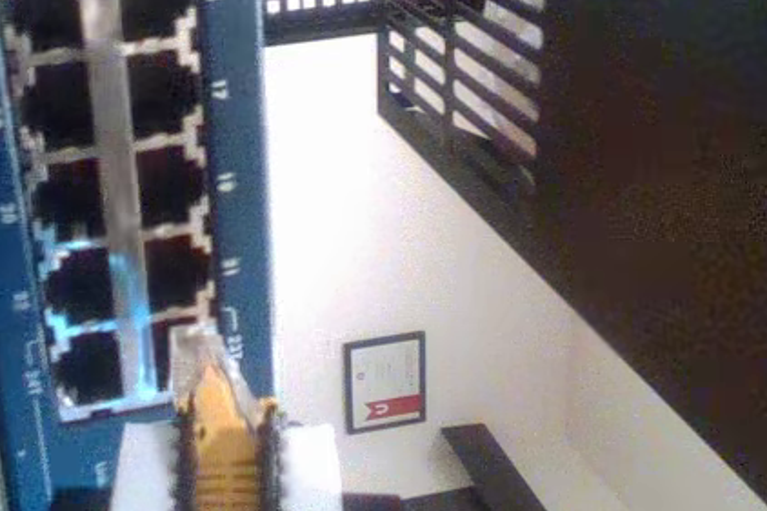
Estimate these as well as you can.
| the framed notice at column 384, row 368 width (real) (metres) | 0.29 |
